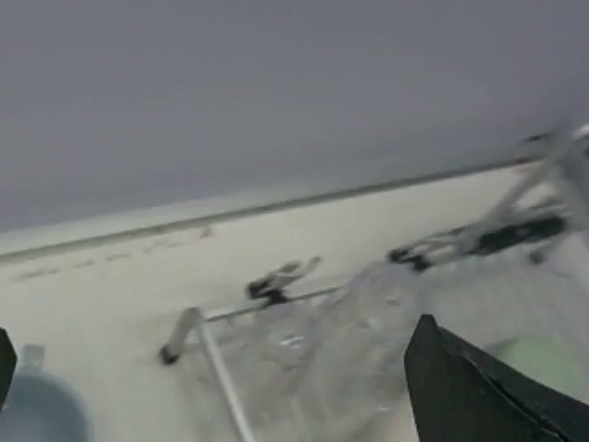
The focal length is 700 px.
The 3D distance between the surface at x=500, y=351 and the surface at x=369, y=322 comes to 9.4 cm.
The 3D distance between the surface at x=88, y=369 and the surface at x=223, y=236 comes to 17.8 cm.
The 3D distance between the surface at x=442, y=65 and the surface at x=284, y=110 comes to 15.8 cm.
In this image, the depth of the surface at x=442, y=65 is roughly 66.3 cm.
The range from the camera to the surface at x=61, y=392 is 42.8 cm.
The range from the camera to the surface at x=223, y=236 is 64.5 cm.
